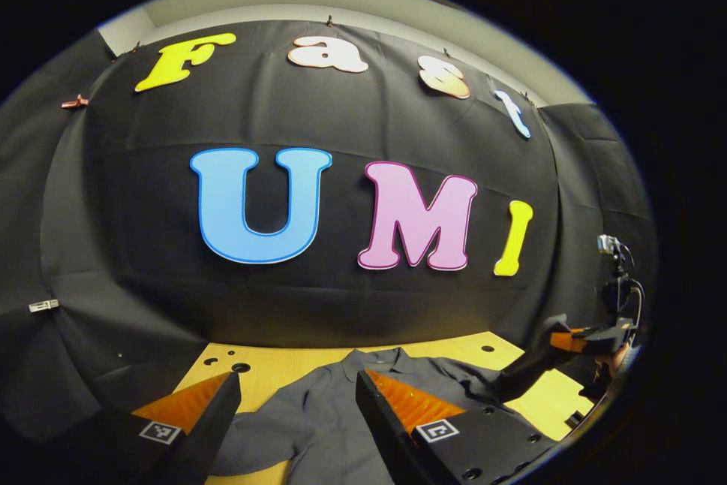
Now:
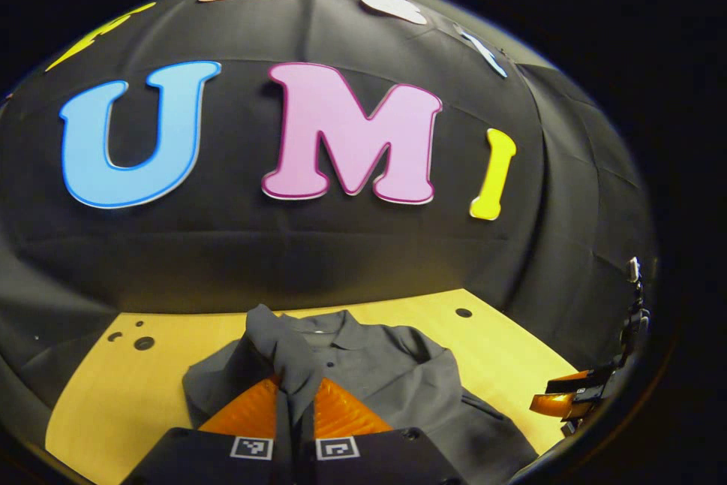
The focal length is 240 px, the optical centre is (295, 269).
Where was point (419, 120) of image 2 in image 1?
[460, 206]
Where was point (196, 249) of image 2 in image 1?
[301, 299]
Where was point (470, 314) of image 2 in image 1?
[492, 349]
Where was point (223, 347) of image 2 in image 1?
[306, 374]
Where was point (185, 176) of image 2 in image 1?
[306, 248]
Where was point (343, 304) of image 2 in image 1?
[397, 343]
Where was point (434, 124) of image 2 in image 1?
[470, 206]
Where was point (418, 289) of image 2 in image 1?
[453, 332]
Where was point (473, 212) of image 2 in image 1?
[496, 271]
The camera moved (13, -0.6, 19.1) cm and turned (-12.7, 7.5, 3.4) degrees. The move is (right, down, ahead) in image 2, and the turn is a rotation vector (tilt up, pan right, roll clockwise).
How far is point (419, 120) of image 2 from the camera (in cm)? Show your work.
In image 1: (460, 206)
Lens distortion: too large to triangulate
Depth by eye ≈ 35.4 cm
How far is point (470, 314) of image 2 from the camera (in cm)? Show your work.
In image 1: (492, 349)
Lens distortion: too large to triangulate
Depth by eye ≈ 55.6 cm
